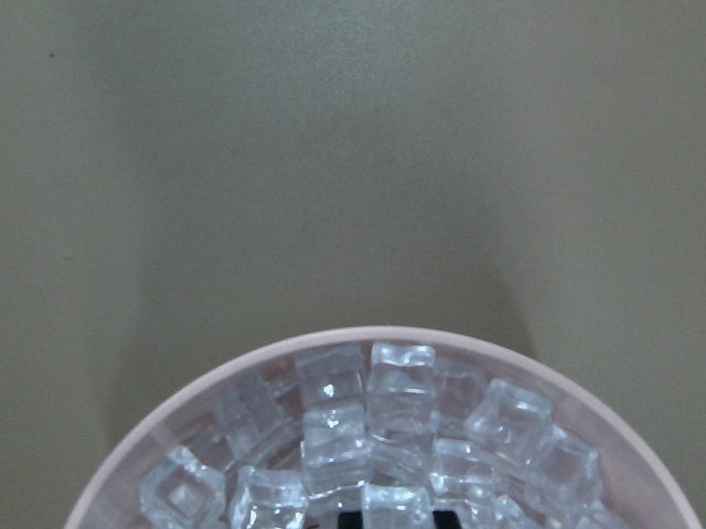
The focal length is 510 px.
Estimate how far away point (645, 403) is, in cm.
24.1
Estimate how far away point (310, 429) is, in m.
0.175
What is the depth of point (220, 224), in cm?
24.2
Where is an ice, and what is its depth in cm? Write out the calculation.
Pixel: (182, 493)
Edges: (140, 487), (224, 487)
Apparent size = 224 − 140 = 84 px
True size ≈ 2.8 cm
Depth = focal length × true size / apparent size = 510 × 2.8 / 84 = 17.0 cm
